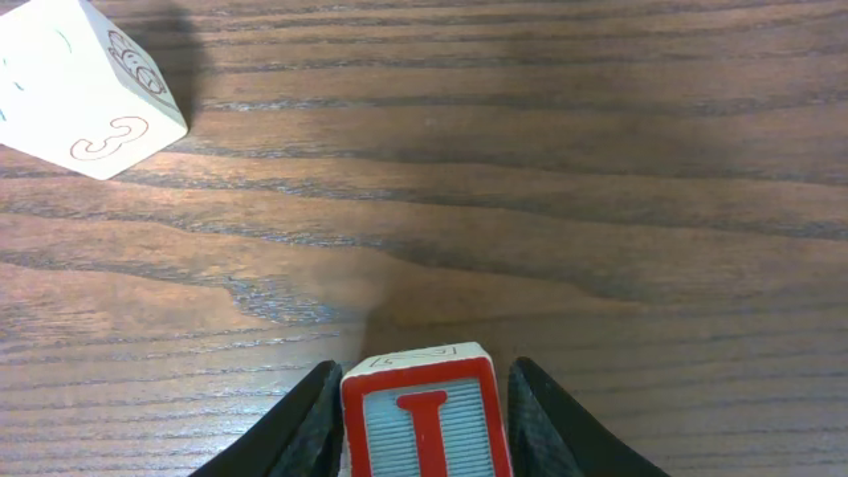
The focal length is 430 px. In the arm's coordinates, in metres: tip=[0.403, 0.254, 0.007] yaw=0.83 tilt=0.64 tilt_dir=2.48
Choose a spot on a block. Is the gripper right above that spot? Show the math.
Block: at (419, 395)
Where the gripper would land: (419, 394)
Offset right in the image ≈ 0.001 m
Offset up in the image ≈ 0.002 m
Image right, in the arm's axes = (cos(yaw), sin(yaw)) = (cos(0.83), sin(0.83)) = (0.675, 0.738)
Image up, in the arm's axes = (-sin(yaw), cos(yaw)) = (-0.738, 0.675)
Move = offset right × image right + offset up × image up = 0.001 × (0.675, 0.738) + 0.002 × (-0.738, 0.675) = (-0.001, 0.002) m
New position = tip + move = (0.403, 0.254) + (-0.001, 0.002) = (0.402, 0.256) m
Distance to move = √((-0.001)² + 0.002²) = 0.002 m
Lined up (within 0.02 m)? 0.002 < 0.02, so yes
